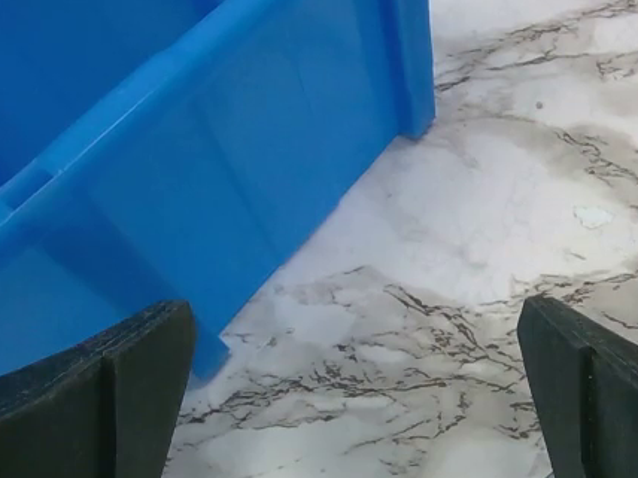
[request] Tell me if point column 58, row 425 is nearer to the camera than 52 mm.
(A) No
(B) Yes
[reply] (A) No
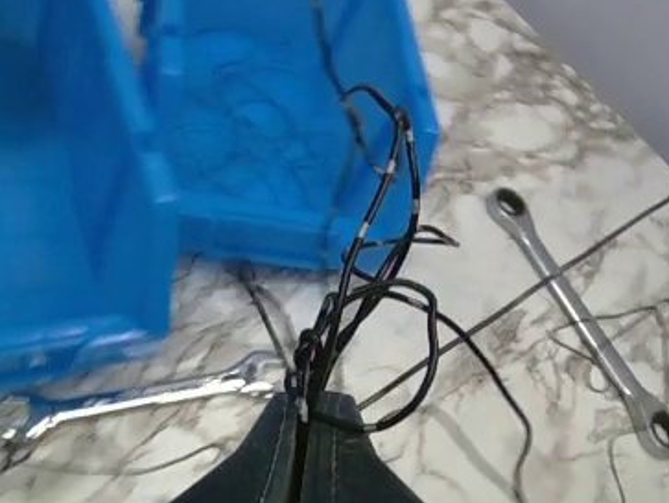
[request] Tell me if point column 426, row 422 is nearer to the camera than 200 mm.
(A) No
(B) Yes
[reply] (A) No
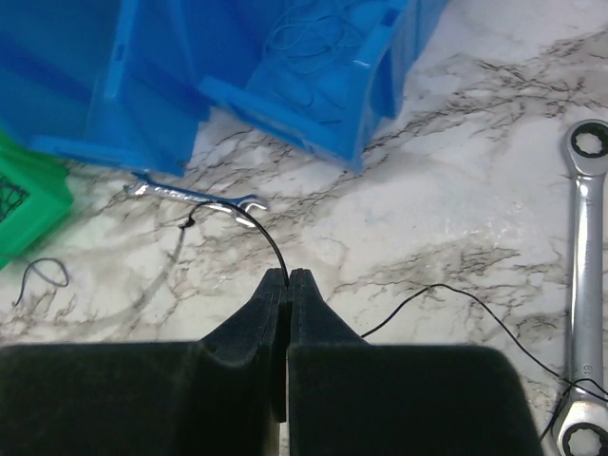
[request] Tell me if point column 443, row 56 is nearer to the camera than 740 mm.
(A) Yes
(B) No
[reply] (A) Yes
